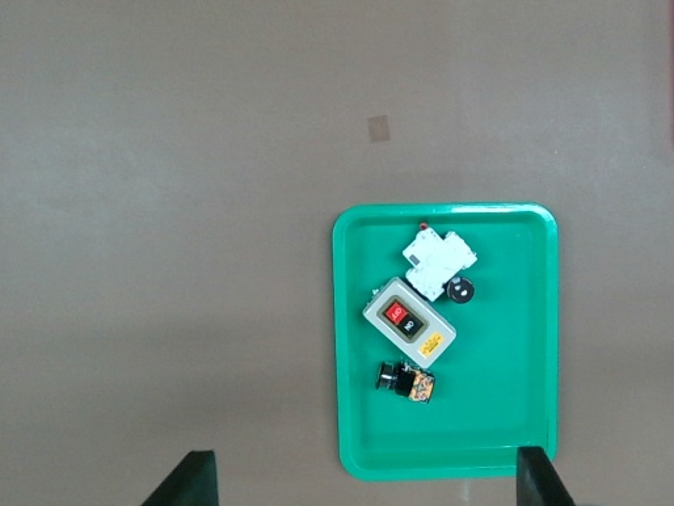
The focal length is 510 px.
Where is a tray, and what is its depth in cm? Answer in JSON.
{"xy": [492, 405], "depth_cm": 63.3}
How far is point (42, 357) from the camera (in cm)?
61.2
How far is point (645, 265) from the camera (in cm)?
63.0
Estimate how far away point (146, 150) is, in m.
0.596
